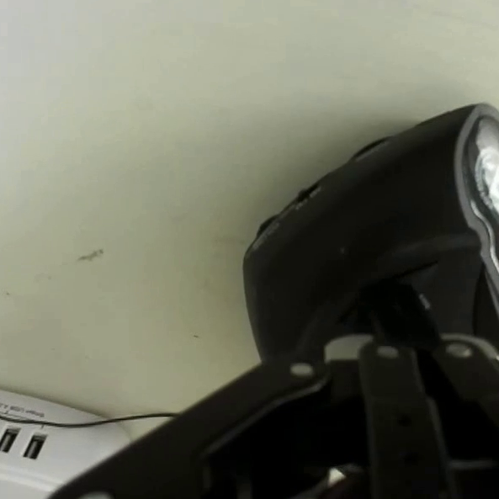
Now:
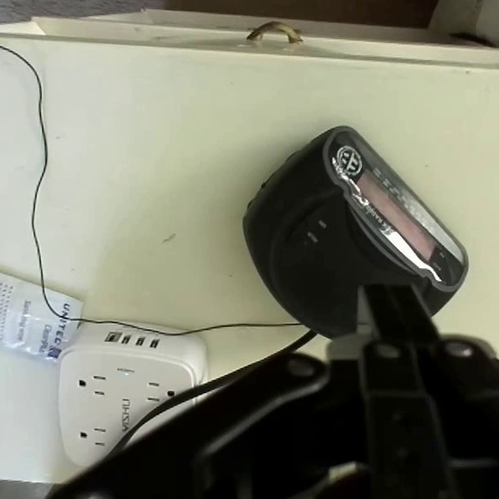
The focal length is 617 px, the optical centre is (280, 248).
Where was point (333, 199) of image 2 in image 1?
[456, 255]
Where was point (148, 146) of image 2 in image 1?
[75, 72]
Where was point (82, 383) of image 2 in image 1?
out of view
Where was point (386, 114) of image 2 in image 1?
out of view
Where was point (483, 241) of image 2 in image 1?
out of view
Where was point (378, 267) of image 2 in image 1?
out of view
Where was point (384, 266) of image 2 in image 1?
out of view
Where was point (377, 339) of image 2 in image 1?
on the gripper
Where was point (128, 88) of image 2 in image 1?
out of view
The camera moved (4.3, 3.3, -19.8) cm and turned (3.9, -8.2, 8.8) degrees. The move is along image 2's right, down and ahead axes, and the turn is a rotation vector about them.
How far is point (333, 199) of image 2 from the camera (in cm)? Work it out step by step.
In image 1: (456, 255)
Lens distortion: small
Corrected for the turn = (456, 255) rotated by (-3.9, 8.2, -8.8) degrees = (559, 263)
Shift in x = 559 - 333 = 226 px
Pixels from centre = 559 - 280 = 279 px
Depth = (focal length * move right - pixels from centre * move ahead) / shift = (617 * 4.3 - 279 * (-19.8)) / 226 = (2653.1 - (-5524.2)) / 226 = 8177.3 / 226 = 36.2 cm
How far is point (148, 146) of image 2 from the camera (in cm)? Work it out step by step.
In image 1: (75, 72)
Lens distortion: small
Corrected for the turn = (75, 72) rotated by (-3.9, 8.2, -8.8) degrees = (151, 147)
Shift in x = 151 - 148 = 3 px, too small to triangulate
Depth ~ 40.3 cm
